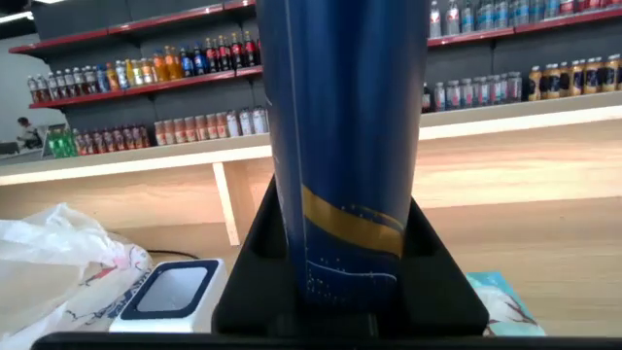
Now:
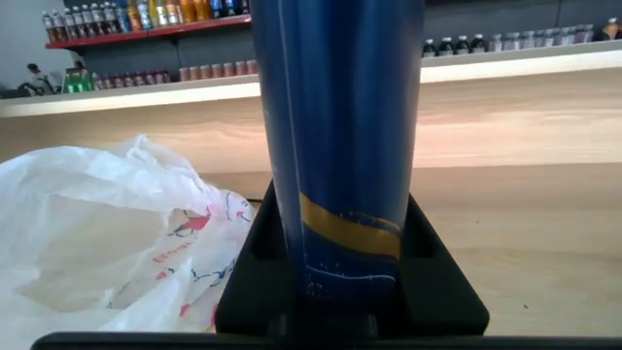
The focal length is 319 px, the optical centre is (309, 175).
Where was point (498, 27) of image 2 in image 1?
[439, 76]
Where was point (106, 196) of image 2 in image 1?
[23, 256]
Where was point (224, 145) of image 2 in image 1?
[148, 203]
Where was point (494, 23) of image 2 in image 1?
[434, 72]
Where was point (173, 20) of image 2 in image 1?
[148, 80]
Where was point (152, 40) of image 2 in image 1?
[129, 97]
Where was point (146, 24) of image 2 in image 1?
[123, 84]
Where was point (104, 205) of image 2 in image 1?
[22, 263]
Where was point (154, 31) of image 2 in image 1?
[130, 90]
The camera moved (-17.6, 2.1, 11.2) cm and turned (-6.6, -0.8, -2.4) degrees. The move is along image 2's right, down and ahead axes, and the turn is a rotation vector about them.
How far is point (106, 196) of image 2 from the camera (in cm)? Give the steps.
Match in image 1: (23, 256)
Lens distortion: small
With the camera's turn undone = (23, 256) rotated by (6.6, 0.8, 2.4) degrees = (34, 206)
Parallax in x = 34 - 106 = -72 px
Pixels from centre = 34 - 309 = -275 px
Depth = (focal length × move right - pixels from centre × move ahead) / parallax = (319 × (-17.6) - (-275) × 11.2) / (-72) = (-5614.4 - (-3080)) / (-72) = -2534.4 / (-72) = 35.2 cm
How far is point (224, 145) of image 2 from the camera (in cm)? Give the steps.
Match in image 1: (148, 203)
Lens distortion: small
With the camera's turn undone = (148, 203) rotated by (6.6, 0.8, 2.4) degrees = (154, 160)
Parallax in x = 154 - 224 = -70 px
Pixels from centre = 154 - 309 = -155 px
Depth = (focal length × move right - pixels from centre × move ahead) / parallax = (319 × (-17.6) - (-155) × 11.2) / (-70) = (-5614.4 - (-1736)) / (-70) = -3878.4 / (-70) = 55.4 cm
